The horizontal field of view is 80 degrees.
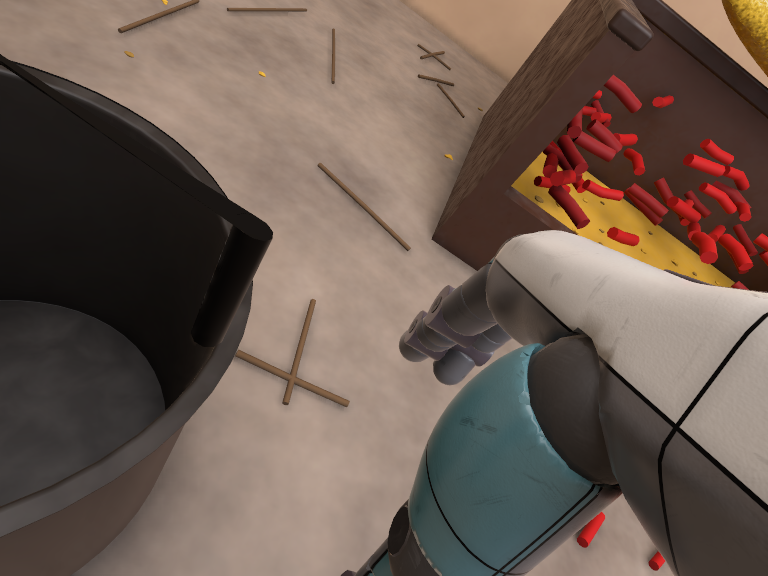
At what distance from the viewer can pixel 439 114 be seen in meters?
1.410

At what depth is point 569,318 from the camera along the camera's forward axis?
0.100m

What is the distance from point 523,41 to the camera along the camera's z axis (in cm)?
184.6

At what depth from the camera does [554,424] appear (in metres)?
0.088

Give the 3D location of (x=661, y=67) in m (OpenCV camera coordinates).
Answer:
(0.789, -0.627, 1.306)

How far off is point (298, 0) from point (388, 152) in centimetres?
66.1

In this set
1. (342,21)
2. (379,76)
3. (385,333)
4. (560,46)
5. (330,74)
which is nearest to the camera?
(385,333)

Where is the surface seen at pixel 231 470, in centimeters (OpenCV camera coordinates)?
(-17.6, 21.0, 52.9)

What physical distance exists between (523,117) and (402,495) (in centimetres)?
70.2

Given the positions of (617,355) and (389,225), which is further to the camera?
(389,225)

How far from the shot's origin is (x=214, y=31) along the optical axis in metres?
1.060

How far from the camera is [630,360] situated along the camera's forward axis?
0.081 metres

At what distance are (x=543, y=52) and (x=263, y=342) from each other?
3.413 ft

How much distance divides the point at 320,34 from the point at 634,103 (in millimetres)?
864

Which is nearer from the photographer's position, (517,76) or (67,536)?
(67,536)

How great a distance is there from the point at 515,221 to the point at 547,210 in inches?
13.40

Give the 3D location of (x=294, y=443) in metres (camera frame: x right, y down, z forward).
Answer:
(-0.114, 0.198, 0.583)

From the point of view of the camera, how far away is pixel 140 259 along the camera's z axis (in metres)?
0.450

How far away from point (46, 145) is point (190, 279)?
153mm

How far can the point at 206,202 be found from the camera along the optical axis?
0.557ft

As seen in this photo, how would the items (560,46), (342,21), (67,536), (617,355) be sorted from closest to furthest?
(617,355)
(67,536)
(560,46)
(342,21)

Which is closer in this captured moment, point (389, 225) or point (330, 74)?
point (389, 225)

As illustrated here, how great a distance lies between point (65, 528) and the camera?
10.35 inches
